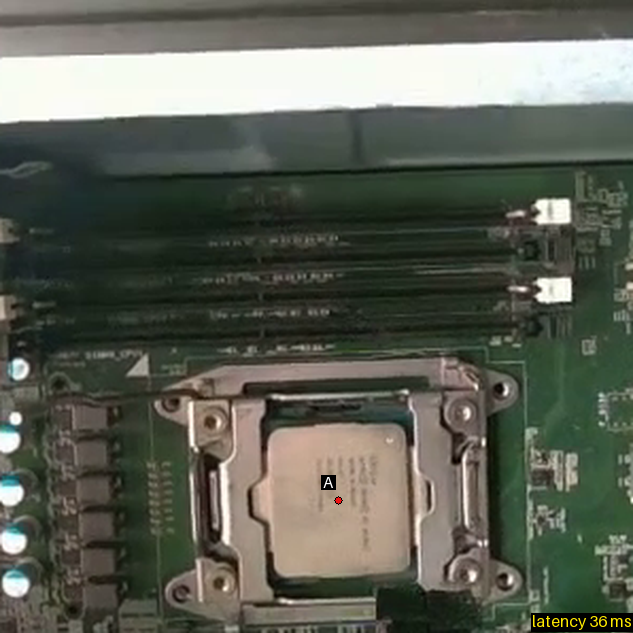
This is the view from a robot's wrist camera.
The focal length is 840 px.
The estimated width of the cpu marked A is 4.5 cm.
